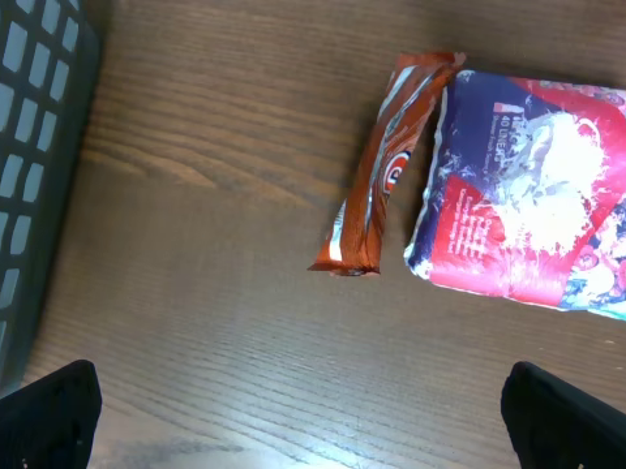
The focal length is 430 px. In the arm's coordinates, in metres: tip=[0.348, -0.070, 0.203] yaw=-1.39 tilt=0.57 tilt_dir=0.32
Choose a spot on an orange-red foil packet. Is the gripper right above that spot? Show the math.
Orange-red foil packet: pixel (424, 72)
Where the gripper would land: (324, 314)
Offset right in the picture ≈ 0.069 m
Offset up in the picture ≈ 0.165 m
Picture right, in the arm's axes = (cos(yaw), sin(yaw)) = (cos(-1.39), sin(-1.39)) = (0.180, -0.984)
Picture up, in the arm's axes = (-sin(yaw), cos(yaw)) = (0.984, 0.180)
Move = offset right × picture right + offset up × picture up = 0.069 × (0.180, -0.984) + 0.165 × (0.984, 0.180) = (0.175, -0.038) m
Target = tip + move = (0.348, -0.070) + (0.175, -0.038) = (0.523, -0.108) m
Distance to move = √(0.175² + (-0.038)²) = 0.179 m
Lined up (within 0.02 m)? 0.179 ≥ 0.02, so no
